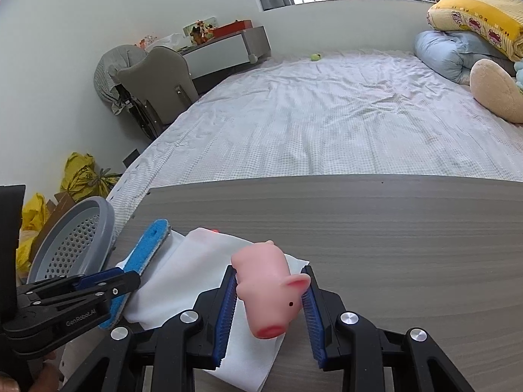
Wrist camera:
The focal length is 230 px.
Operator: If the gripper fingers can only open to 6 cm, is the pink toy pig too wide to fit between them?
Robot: no
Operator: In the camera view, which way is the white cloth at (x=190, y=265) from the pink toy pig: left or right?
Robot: left
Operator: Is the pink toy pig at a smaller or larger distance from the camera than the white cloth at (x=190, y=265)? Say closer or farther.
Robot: closer
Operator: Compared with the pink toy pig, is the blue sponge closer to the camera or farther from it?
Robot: farther
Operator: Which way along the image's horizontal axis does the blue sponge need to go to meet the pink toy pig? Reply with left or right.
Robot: right
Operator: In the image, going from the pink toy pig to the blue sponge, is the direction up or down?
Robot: up
